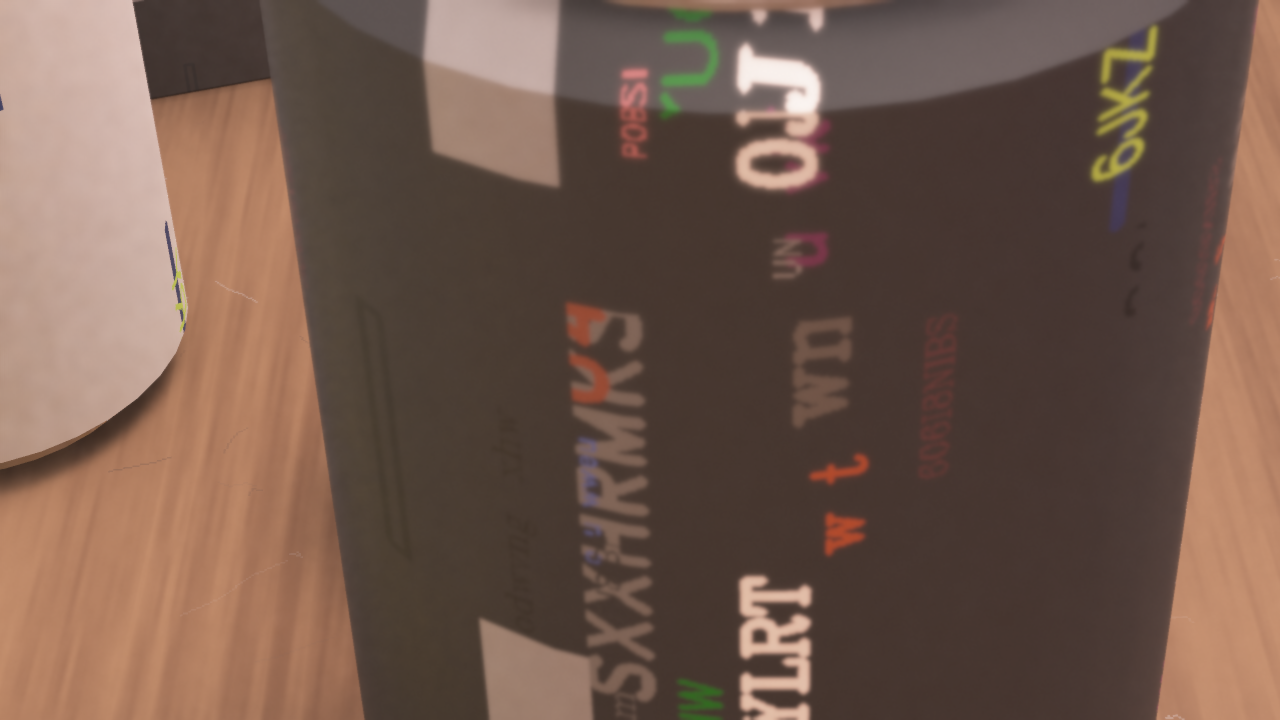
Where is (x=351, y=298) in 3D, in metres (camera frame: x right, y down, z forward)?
(-0.024, -0.005, 0.208)

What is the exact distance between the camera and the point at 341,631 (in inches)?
12.76

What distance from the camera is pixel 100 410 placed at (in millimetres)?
348

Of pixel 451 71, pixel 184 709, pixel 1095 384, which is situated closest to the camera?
pixel 451 71

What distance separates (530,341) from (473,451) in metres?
0.02

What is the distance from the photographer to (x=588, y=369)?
19.3 cm

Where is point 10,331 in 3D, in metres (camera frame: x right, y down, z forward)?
(-0.084, -0.004, 0.332)

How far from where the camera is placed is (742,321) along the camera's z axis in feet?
0.61

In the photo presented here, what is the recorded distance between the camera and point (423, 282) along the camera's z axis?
197 mm

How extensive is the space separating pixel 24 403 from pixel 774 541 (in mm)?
168

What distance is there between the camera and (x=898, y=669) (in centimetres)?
21.2

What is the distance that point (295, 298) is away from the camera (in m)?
0.38

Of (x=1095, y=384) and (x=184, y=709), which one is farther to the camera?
(x=184, y=709)

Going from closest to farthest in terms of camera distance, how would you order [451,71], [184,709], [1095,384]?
[451,71] < [1095,384] < [184,709]

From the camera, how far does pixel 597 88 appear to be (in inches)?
6.97

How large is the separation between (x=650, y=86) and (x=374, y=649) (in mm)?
84

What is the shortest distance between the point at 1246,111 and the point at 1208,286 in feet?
0.68

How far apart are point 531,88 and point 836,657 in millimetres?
60

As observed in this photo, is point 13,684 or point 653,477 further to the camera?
point 13,684

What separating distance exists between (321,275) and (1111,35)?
0.07 m

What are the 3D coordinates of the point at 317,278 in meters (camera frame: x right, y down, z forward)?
(-0.028, -0.007, 0.214)

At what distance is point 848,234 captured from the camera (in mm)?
182
